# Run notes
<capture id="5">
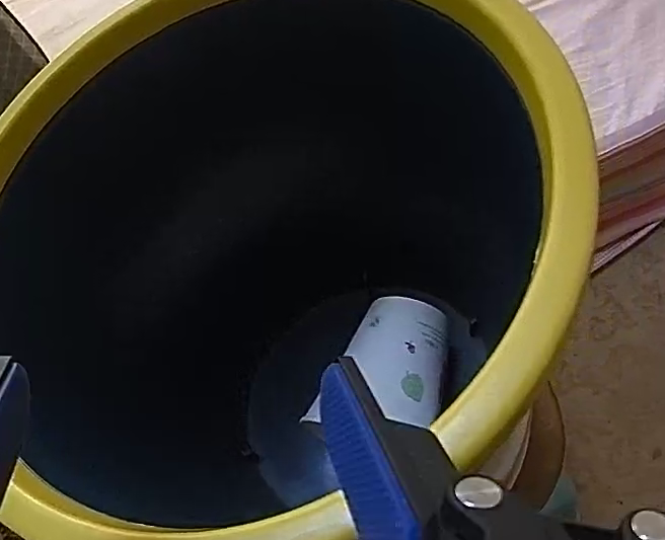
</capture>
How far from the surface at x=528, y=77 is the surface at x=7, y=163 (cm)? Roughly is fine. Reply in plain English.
approx 21 centimetres

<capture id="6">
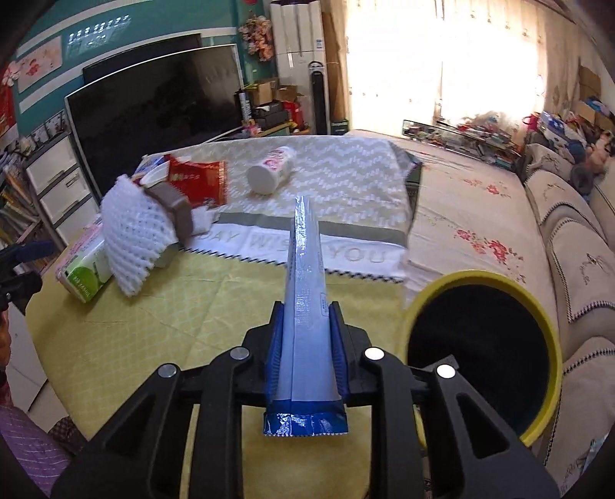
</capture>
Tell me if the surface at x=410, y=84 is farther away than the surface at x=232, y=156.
yes

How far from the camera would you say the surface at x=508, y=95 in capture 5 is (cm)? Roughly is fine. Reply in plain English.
Maybe 19 centimetres.

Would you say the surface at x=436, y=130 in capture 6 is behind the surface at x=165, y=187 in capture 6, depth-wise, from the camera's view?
yes

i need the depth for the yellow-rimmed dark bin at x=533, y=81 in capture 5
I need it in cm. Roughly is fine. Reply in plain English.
Its depth is about 17 centimetres.

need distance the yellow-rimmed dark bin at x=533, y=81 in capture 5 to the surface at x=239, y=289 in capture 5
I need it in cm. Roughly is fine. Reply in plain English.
Best guess: 18 centimetres.

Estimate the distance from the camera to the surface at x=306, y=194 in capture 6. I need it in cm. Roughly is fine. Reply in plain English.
Around 31 centimetres.

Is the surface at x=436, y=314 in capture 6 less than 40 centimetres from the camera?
yes

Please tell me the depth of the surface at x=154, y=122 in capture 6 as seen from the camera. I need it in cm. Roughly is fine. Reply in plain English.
127 centimetres.

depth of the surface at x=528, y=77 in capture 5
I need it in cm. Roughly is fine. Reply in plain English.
Estimated at 17 centimetres.

